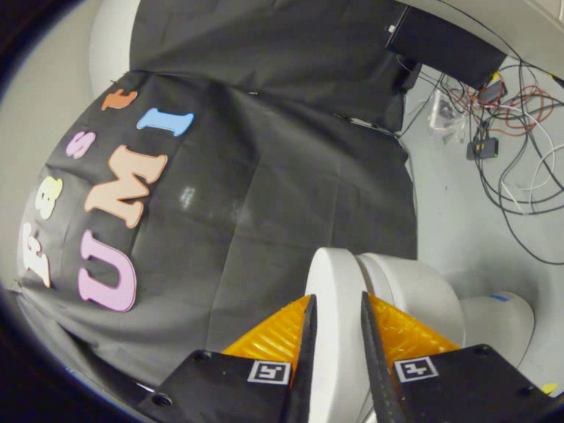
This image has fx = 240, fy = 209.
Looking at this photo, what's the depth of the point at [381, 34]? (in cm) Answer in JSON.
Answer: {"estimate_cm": 76.3}
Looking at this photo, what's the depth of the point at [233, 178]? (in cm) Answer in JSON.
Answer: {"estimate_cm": 84.8}
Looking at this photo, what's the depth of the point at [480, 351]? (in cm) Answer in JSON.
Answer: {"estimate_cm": 4.9}
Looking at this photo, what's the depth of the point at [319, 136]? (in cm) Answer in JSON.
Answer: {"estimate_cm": 94.3}
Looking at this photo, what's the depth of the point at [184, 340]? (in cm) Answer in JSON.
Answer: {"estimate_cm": 60.2}
